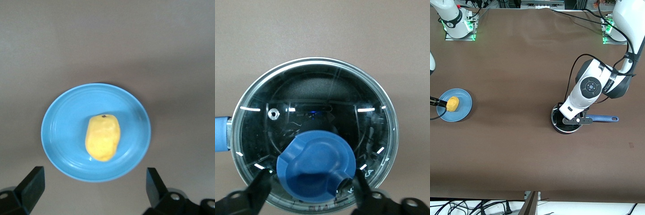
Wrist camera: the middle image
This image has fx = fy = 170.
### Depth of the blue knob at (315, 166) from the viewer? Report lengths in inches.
5.3 in

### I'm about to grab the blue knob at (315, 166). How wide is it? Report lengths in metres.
0.059 m

